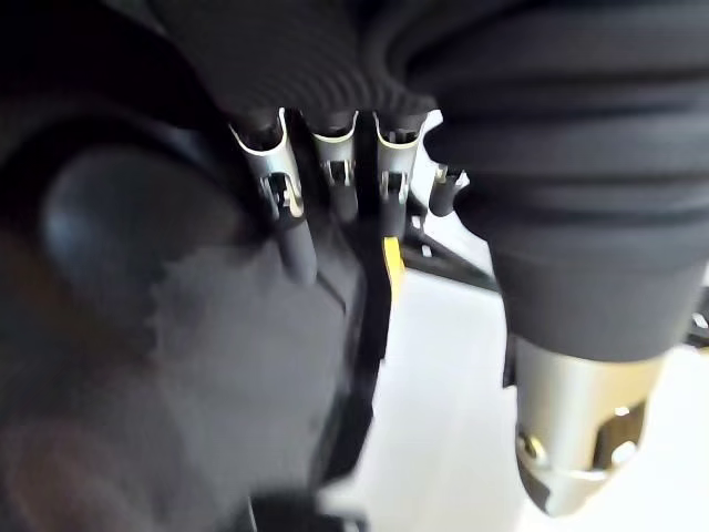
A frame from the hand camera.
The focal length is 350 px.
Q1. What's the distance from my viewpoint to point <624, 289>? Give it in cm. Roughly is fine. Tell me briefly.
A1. The range from the camera to point <624, 289> is 6 centimeters.

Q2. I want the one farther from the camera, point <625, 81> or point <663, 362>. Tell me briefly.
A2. Out of point <625, 81> and point <663, 362>, the one further from the camera is point <663, 362>.

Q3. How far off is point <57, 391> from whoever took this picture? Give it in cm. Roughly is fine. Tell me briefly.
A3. Relative to the camera, point <57, 391> sits at a depth of 9 centimeters.

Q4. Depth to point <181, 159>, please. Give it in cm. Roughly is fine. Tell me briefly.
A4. Measured from the camera, point <181, 159> is 12 centimeters away.

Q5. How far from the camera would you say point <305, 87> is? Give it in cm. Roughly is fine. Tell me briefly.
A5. The range from the camera to point <305, 87> is 7 centimeters.

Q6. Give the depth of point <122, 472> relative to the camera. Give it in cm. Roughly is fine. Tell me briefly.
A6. From the lens, point <122, 472> is about 11 centimeters away.

